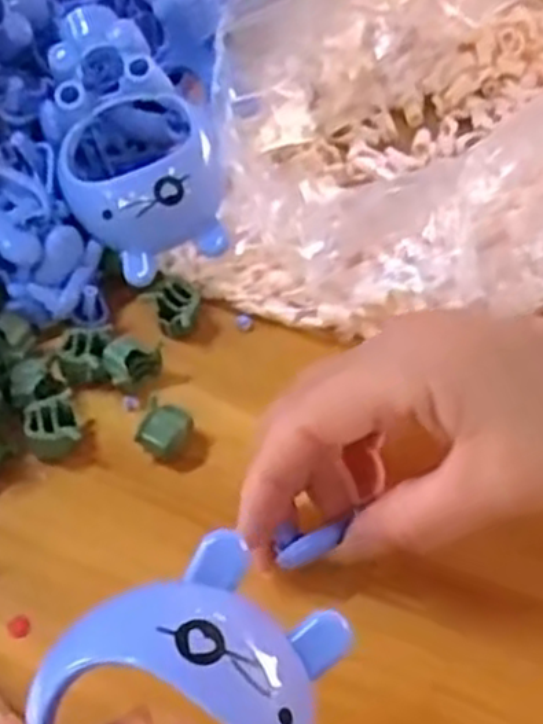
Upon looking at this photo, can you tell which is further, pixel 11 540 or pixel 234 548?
pixel 11 540

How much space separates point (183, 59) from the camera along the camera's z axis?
416 mm

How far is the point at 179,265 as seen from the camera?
366mm

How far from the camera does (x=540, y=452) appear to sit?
240 millimetres

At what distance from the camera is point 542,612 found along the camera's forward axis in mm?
285

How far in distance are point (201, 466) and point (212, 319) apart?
0.068 m

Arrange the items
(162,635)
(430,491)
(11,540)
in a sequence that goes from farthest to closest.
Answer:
(11,540) > (430,491) > (162,635)

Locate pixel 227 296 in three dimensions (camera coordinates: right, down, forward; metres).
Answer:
(-0.016, -0.024, 0.360)

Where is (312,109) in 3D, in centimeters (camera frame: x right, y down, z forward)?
(1.9, -11.0, 43.3)

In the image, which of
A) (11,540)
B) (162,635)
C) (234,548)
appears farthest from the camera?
(11,540)

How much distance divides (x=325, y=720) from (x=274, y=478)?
70 mm

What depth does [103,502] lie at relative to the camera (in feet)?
1.019

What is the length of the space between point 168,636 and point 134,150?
254mm

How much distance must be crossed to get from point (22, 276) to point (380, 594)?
0.170m

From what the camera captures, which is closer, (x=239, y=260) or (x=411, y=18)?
(x=239, y=260)

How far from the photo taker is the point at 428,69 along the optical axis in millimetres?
449

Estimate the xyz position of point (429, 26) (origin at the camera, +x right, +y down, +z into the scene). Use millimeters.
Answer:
(73, -153, 453)

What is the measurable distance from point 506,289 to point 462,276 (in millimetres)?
18

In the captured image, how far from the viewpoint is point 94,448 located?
0.325 meters

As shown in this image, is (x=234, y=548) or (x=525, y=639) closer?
(x=234, y=548)

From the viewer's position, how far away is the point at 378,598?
0.287m

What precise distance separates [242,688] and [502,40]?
36.2 centimetres

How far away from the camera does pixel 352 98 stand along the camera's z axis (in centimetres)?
43.9
